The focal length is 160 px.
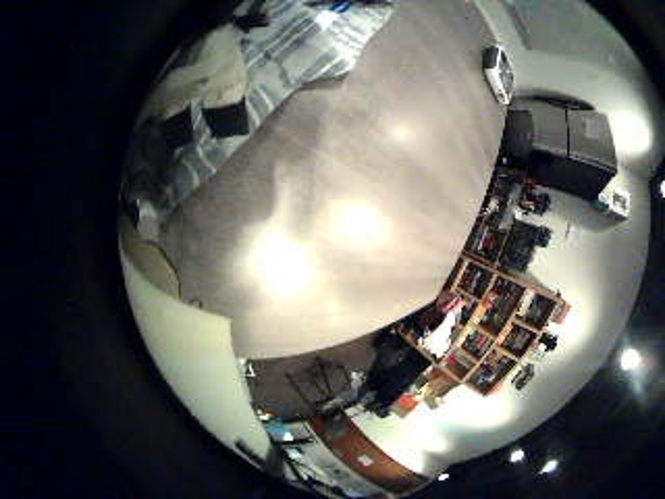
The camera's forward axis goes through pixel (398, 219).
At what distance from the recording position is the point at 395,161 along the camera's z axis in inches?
7.96

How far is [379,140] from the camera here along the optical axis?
0.176 m

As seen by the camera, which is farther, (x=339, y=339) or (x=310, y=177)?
(x=339, y=339)

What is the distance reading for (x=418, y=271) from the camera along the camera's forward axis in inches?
13.10

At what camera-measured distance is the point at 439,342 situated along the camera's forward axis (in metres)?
1.024

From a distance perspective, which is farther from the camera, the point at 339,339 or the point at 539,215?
the point at 539,215

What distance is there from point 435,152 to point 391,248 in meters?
0.177

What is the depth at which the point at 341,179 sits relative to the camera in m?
0.161

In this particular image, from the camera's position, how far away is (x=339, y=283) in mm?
200

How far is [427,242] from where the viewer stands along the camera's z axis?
1.039ft

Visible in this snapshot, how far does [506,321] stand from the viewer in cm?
142.2

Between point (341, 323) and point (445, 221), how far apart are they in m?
0.291

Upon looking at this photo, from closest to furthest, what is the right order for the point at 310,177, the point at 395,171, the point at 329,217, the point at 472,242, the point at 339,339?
the point at 310,177
the point at 329,217
the point at 395,171
the point at 339,339
the point at 472,242

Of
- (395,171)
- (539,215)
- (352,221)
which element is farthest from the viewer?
(539,215)

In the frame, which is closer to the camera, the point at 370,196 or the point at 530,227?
the point at 370,196

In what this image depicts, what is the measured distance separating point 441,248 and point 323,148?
1.075 ft

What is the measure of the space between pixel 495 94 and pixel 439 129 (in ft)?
1.167

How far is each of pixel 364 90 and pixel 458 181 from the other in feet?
0.863

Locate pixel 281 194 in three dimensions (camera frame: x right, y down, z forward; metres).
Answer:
(-0.111, -0.024, 0.124)

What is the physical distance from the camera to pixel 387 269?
0.258 m

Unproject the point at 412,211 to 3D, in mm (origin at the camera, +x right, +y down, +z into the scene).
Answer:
(22, -14, 255)

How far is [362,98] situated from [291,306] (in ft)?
0.867

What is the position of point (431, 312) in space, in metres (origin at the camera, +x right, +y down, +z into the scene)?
(0.281, 0.823, 1.238)
